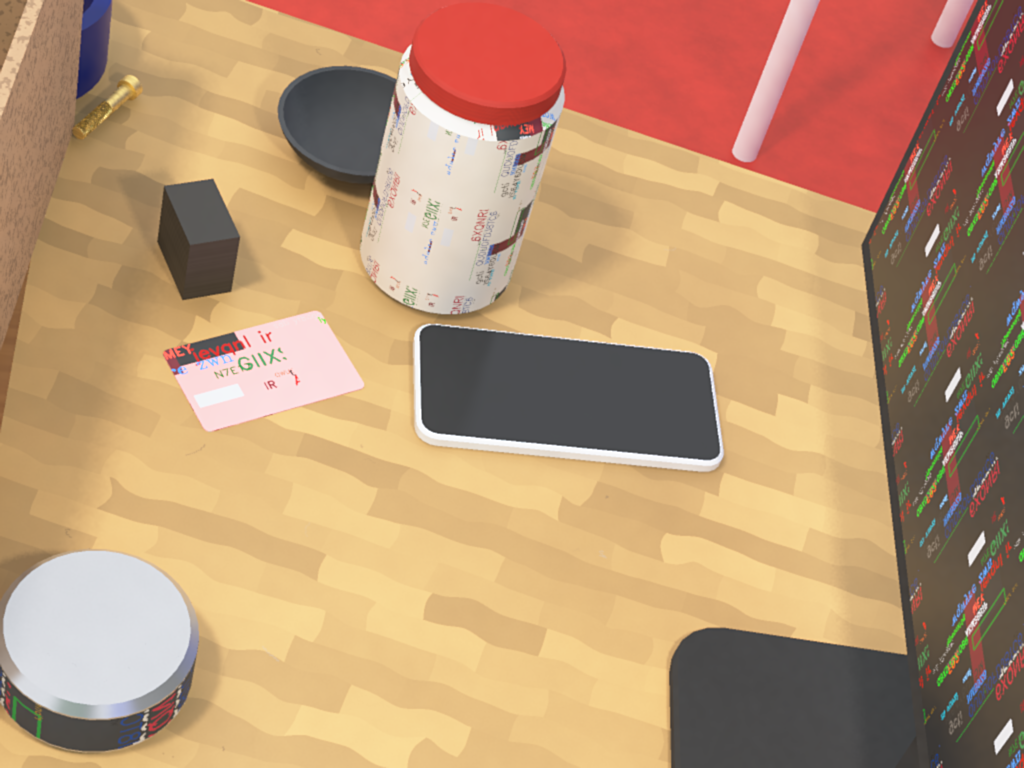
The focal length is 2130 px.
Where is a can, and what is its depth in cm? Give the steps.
Location: (95, 650)
Edge pixels: (99, 549), (99, 752)
Span in pixels = 752 - 549 = 203 px
True span ≈ 8.7 cm
Distance from the camera = focal length · true span / span in pixels = 2130 · 8.7 / 203 = 91.3 cm
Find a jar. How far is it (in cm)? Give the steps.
Location: (462, 157)
Edge pixels: (383, 138), (540, 177)
Span in pixels = √((540 - 383)² + (177 - 138)²) = 162 px
True span ≈ 7.9 cm
Distance from the camera = focal length · true span / span in pixels = 2130 · 7.9 / 162 = 103.9 cm
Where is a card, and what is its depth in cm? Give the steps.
Location: (262, 370)
Edge pixels: (183, 392), (341, 347)
Span in pixels = √((341 - 183)² + (392 - 347)²) = 164 px
True span ≈ 8.5 cm
Distance from the camera = focal length · true span / span in pixels = 2130 · 8.5 / 164 = 110.4 cm
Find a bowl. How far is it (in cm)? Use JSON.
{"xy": [338, 120], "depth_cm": 116.8}
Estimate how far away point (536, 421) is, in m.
1.050
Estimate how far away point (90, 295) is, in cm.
105.4
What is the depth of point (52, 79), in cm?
100.7
